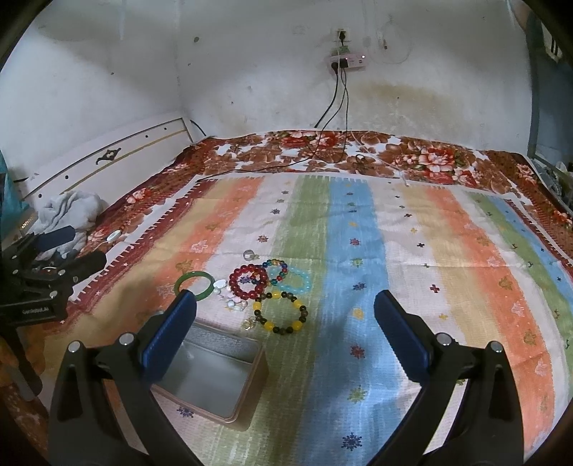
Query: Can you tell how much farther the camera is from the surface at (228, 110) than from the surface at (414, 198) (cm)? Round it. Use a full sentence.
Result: Subtracting the depth of the surface at (414, 198) from that of the surface at (228, 110) gives 53 cm.
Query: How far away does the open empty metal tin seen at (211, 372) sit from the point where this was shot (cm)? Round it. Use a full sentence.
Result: Seen from the camera, the open empty metal tin seen at (211, 372) lies at a depth of 22 cm.
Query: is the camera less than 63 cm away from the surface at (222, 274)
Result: Yep
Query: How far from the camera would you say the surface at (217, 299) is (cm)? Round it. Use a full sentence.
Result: In camera coordinates, the surface at (217, 299) has a depth of 33 cm.
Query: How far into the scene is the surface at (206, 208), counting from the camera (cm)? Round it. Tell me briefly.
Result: The surface at (206, 208) sits 60 cm from the camera.
